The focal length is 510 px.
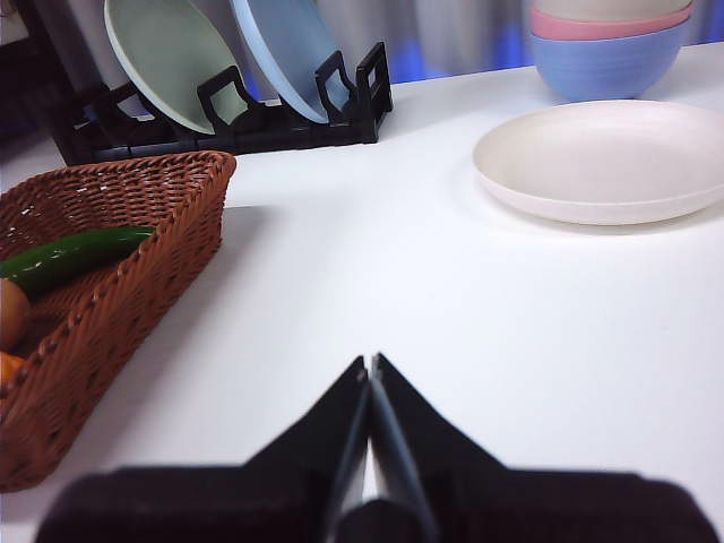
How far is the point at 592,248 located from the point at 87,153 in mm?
610

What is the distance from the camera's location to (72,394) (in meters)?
0.259

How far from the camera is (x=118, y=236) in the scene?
15.21 inches

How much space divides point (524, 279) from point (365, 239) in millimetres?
131

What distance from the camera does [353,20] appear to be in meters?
0.734

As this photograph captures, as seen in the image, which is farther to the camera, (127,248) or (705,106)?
(705,106)

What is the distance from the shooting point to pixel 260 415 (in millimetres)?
265

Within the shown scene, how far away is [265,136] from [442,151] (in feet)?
0.701

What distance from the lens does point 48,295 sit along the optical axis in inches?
14.58

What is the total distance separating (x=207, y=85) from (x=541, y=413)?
1.751 feet

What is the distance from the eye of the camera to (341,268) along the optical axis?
0.369 meters

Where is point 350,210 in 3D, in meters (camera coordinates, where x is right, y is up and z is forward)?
(-0.018, 0.052, 0.445)

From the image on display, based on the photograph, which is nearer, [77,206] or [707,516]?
[707,516]

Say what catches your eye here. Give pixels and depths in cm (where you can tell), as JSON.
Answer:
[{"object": "basket", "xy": [126, 272], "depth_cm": 28.4}, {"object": "corn", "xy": [9, 367]}, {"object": "potato", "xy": [13, 312], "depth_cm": 29.6}, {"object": "green cucumber", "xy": [71, 253], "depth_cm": 37.0}]

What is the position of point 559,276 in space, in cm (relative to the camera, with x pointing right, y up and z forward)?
(11.7, -0.4, 31.6)

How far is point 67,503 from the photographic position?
5.3cm

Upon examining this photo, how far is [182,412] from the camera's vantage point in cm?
27.7
